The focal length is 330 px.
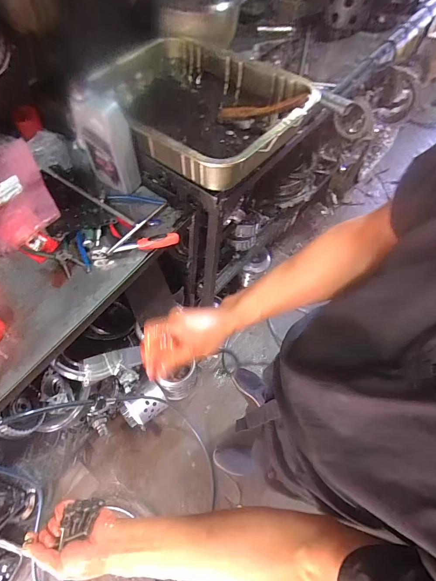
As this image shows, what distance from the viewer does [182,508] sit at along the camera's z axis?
1.13 metres

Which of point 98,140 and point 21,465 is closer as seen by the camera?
point 98,140

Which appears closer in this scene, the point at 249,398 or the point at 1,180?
the point at 1,180

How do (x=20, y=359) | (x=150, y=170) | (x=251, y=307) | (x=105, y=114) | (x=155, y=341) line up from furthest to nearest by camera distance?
(x=150, y=170) > (x=105, y=114) > (x=20, y=359) > (x=251, y=307) > (x=155, y=341)

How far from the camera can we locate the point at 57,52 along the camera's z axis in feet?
2.84

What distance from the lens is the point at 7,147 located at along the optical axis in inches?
33.85

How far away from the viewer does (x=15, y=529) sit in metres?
1.01

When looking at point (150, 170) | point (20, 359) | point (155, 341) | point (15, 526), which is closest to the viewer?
point (155, 341)

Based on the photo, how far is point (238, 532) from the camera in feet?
1.14

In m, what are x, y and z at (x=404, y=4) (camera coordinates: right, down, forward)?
(0.534, -0.829, 1.174)

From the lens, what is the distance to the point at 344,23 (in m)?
1.10

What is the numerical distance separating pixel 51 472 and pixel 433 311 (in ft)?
3.52

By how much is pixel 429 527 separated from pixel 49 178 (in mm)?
891

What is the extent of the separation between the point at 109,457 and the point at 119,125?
1092 millimetres

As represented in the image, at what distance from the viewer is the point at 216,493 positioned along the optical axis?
1.18 metres

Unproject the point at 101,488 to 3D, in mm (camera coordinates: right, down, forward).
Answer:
(-445, 750, 1112)

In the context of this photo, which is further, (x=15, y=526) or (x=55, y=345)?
(x=15, y=526)

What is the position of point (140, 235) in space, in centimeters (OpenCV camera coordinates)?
(-18.2, -11.5, 74.8)

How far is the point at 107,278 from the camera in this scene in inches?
27.65

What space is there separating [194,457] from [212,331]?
0.95 metres

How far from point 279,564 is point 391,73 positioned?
1.44 metres

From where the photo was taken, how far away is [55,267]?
0.71 m

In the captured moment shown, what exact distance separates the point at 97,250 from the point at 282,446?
0.54 metres
